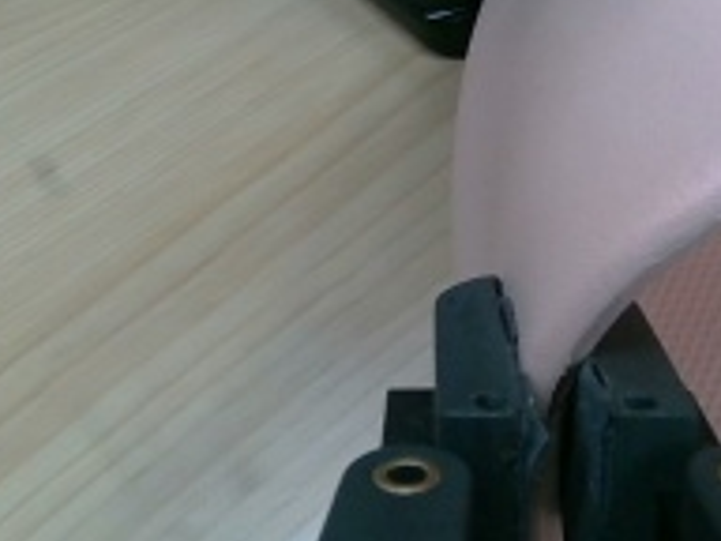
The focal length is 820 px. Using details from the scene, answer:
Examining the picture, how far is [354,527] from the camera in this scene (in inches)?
2.54

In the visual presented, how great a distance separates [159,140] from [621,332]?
0.155 meters

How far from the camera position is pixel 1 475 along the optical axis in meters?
0.183

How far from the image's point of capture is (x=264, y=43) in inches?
8.79

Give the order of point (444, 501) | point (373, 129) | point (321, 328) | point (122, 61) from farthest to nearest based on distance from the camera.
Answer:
point (122, 61) → point (373, 129) → point (321, 328) → point (444, 501)

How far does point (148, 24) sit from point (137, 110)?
1.17 inches

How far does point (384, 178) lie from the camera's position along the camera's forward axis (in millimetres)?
196

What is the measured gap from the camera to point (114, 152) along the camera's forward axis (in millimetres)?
217

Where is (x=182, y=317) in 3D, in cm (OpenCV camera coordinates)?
(-4.0, 1.1, 19.1)

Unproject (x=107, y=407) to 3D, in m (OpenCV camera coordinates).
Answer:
(-0.055, 0.030, 0.185)

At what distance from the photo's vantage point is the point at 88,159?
218 mm

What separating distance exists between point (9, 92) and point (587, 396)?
8.01 inches

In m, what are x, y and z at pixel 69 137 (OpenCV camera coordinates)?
(-0.075, -0.035, 0.223)

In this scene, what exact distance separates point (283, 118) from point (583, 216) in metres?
0.135

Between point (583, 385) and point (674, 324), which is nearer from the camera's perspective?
point (583, 385)

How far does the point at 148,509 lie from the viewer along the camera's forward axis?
173 millimetres

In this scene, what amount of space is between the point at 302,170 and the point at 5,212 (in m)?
0.077

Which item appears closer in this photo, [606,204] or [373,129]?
[606,204]

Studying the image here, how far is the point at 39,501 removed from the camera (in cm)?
17.9

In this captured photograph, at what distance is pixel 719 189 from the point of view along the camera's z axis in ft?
0.245

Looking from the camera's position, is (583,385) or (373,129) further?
(373,129)

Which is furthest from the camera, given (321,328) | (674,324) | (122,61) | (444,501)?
(122,61)

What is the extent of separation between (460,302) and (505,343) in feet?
0.033
